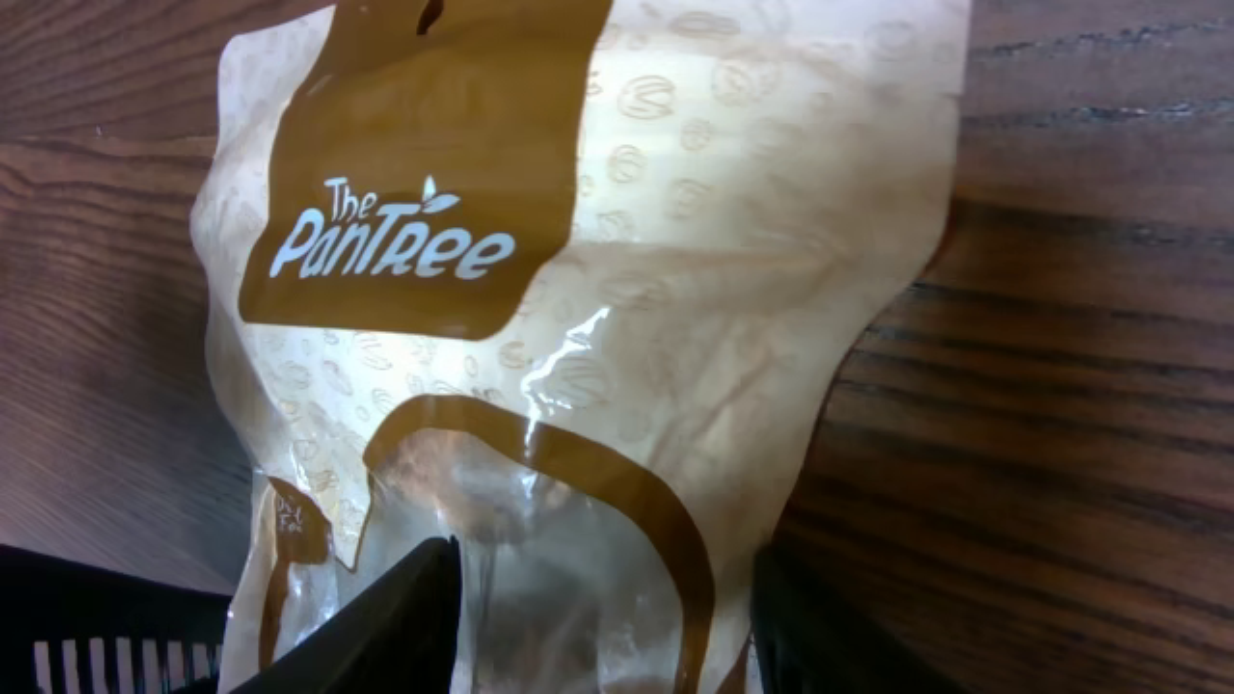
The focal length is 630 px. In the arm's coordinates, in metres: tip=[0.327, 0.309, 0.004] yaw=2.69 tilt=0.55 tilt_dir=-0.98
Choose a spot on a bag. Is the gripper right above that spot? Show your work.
Bag: pixel (567, 213)
Where the gripper would land: (610, 573)
Error right in the image ≈ -0.003 m
Error up in the image ≈ 0.053 m
Image right, in the arm's axes = (cos(yaw), sin(yaw)) = (cos(2.69), sin(2.69)) = (-0.900, 0.436)
Image up, in the arm's axes = (-sin(yaw), cos(yaw)) = (-0.436, -0.900)
Move = error right × image right + error up × image up = -0.003 × (-0.900, 0.436) + 0.053 × (-0.436, -0.900) = (-0.020, -0.049) m
Target = tip + move = (0.327, 0.309) + (-0.020, -0.049) = (0.307, 0.260) m
Length of the move = √((-0.020)² + (-0.049)²) = 0.053 m
Lined up (within 0.02 m)? 0.053 ≥ 0.02, so no
